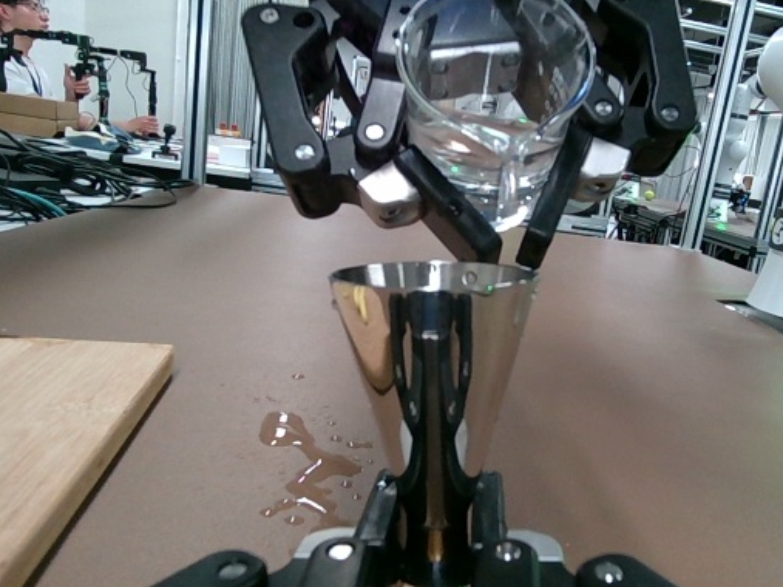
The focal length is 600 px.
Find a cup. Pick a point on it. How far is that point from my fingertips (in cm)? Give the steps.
Where the fingertips would meet: at (438, 506), depth ≈ 16.4 cm
Cup: at (493, 56), depth ≈ 19.6 cm
Ahead = object depth - fingertip depth = 19.6 - 16.4 = 3.2 cm
Right of the fingertips ≈ 1.6 cm
Down from the fingertips ≈ -13.6 cm
Distance = sqrt(ahead^2 + right^2 + down^2) = sqrt(3.2^2 + 1.6^2 + (-13.6)^2) = 14.1 cm
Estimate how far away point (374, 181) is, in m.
0.20
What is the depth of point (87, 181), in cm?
103.7
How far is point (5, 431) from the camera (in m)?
0.26
